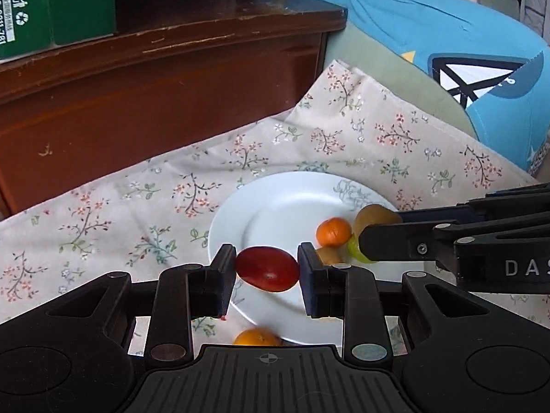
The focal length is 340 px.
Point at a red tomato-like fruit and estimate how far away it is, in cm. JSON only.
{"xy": [269, 269], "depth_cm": 14.3}
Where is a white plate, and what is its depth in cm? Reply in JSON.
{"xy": [280, 211], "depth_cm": 35.2}
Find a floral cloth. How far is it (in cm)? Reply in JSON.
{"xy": [142, 220], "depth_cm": 32.8}
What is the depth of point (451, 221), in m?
0.167
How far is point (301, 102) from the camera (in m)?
0.483
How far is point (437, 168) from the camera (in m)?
0.392
